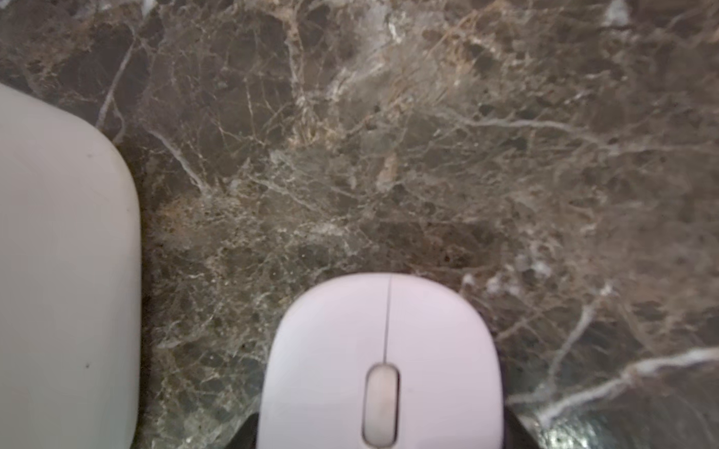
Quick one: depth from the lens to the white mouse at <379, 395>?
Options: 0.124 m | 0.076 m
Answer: 0.076 m
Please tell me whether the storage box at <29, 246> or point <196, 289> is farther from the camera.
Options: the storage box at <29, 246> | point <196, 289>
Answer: point <196, 289>
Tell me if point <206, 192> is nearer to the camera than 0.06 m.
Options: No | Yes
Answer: No
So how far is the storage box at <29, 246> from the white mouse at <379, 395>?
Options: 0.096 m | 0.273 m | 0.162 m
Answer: 0.096 m
